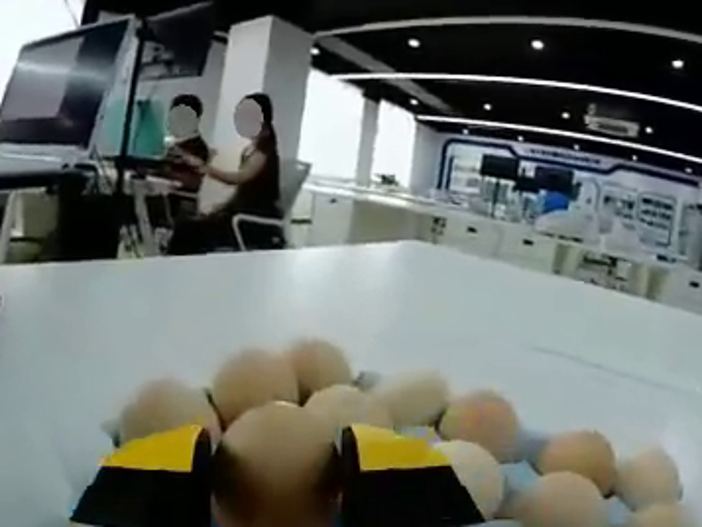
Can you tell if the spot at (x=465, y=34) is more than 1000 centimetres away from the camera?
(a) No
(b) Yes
a
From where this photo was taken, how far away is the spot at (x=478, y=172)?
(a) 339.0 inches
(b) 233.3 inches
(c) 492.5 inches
b
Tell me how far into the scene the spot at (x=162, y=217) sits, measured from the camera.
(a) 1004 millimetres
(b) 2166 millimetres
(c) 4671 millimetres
b
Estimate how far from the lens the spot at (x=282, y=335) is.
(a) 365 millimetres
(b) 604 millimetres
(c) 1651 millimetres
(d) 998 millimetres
a
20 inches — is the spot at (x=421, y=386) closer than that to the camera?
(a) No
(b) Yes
b
